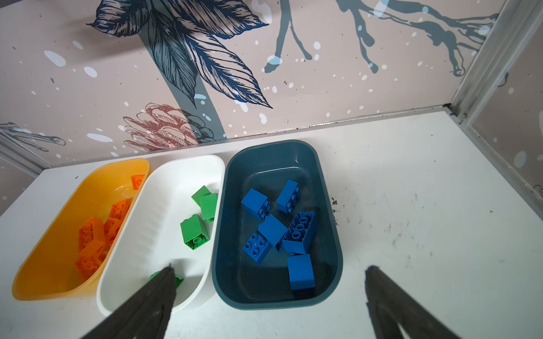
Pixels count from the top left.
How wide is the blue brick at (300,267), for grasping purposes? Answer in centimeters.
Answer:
3.2 cm
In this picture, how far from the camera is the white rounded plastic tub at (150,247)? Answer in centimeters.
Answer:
34.0 cm
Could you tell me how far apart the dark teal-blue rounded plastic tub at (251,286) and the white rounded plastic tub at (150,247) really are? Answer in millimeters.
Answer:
200 mm
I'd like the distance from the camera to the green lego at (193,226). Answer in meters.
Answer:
0.321 m
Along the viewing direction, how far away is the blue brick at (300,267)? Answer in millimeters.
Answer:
252 mm
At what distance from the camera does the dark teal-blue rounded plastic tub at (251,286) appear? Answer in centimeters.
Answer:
27.7 cm
